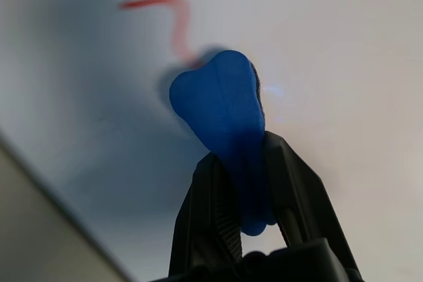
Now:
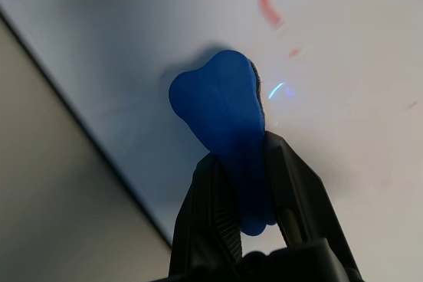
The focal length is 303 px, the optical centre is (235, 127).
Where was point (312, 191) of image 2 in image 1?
on the gripper
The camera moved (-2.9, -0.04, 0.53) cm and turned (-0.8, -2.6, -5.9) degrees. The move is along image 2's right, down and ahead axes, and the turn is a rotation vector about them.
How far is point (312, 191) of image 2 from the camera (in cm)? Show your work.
In image 1: it moves with the camera, so can't triangulate
Depth ≈ 9.5 cm
